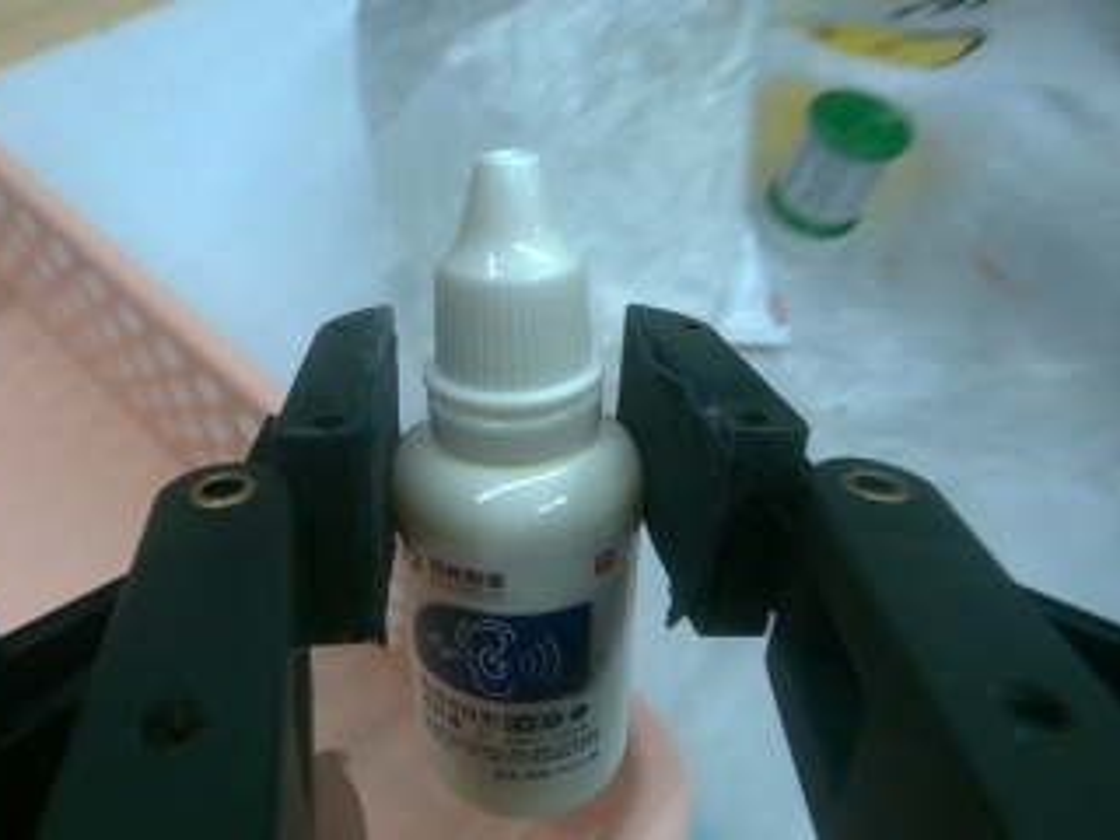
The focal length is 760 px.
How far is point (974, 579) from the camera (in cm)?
5.6
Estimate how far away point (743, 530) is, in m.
0.070
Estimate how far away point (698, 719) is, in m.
0.213
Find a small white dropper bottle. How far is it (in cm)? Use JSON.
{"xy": [516, 526], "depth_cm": 7.8}
